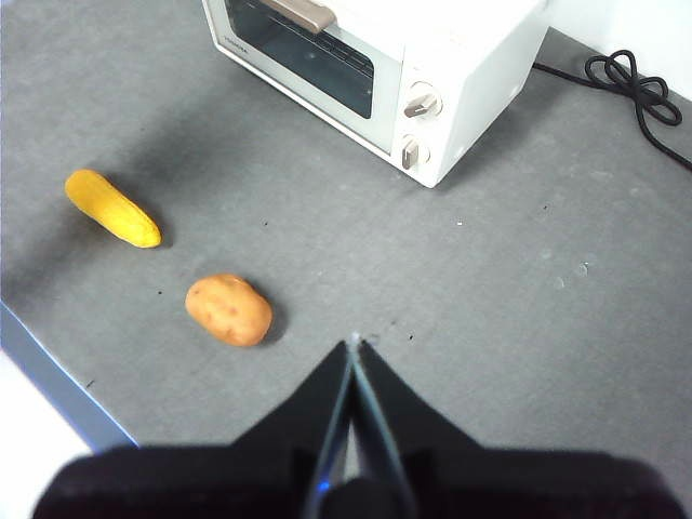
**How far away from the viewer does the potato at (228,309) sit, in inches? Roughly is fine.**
19 inches

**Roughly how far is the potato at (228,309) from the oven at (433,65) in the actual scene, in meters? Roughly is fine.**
0.30 meters

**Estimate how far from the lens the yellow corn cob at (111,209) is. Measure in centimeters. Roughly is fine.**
54 centimeters

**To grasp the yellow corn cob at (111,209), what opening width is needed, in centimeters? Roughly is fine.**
4 centimeters

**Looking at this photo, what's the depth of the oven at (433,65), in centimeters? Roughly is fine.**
44 centimeters

